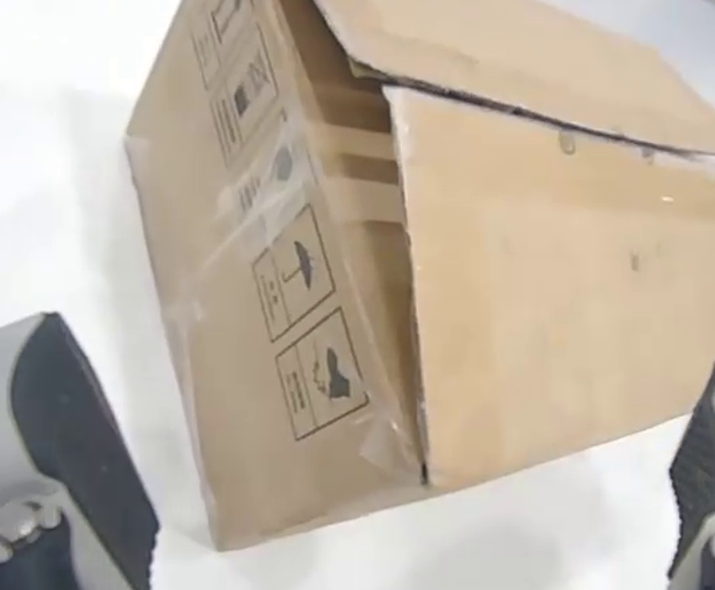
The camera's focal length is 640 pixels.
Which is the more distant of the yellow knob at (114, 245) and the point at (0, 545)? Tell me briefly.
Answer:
I don't see a yellow knob.
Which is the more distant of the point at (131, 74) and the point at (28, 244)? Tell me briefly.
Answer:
The point at (131, 74) is more distant.
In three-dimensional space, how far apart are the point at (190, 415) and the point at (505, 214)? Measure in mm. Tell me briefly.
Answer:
roughly 186 millimeters
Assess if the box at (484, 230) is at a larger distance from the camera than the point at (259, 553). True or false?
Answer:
false
